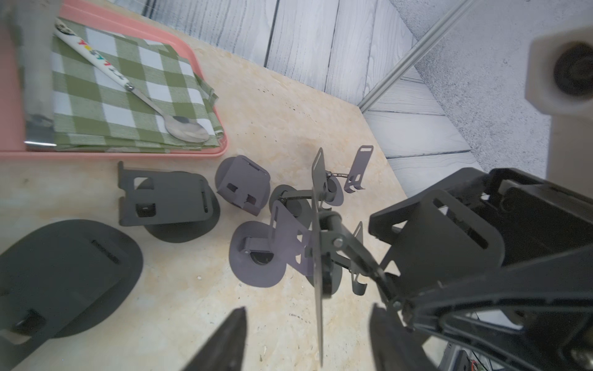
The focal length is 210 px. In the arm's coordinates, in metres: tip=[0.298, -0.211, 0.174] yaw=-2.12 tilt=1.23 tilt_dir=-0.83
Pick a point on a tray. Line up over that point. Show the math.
Tray: at (79, 10)
Where the gripper would land: (199, 342)
Error right in the image ≈ -0.240 m
Error up in the image ≈ 0.312 m
Image right, in the arm's axes = (cos(yaw), sin(yaw)) = (cos(-2.12), sin(-2.12)) = (-0.522, -0.853)
Image up, in the arm's axes = (-sin(yaw), cos(yaw)) = (0.853, -0.522)
Move = error right × image right + error up × image up = -0.240 × (-0.522, -0.853) + 0.312 × (0.853, -0.522) = (0.391, 0.042) m
Target = tip + move = (0.298, -0.211) + (0.391, 0.042) = (0.689, -0.169) m
Distance to move = √(0.391² + 0.042²) = 0.393 m
Lined up before the move (within 0.02 m)? 0.393 ≥ 0.02, so no
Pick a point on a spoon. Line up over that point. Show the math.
Spoon: at (184, 128)
Where the gripper would land: (199, 342)
Error right in the image ≈ -0.088 m
Error up in the image ≈ 0.207 m
Image right, in the arm's axes = (cos(yaw), sin(yaw)) = (cos(-2.12), sin(-2.12)) = (-0.522, -0.853)
Image up, in the arm's axes = (-sin(yaw), cos(yaw)) = (0.853, -0.522)
Move = error right × image right + error up × image up = -0.088 × (-0.522, -0.853) + 0.207 × (0.853, -0.522) = (0.223, -0.033) m
Target = tip + move = (0.298, -0.211) + (0.223, -0.033) = (0.521, -0.244) m
Distance to move = √(0.223² + (-0.033)²) = 0.225 m
Lined up before the move (within 0.02 m)? 0.225 ≥ 0.02, so no
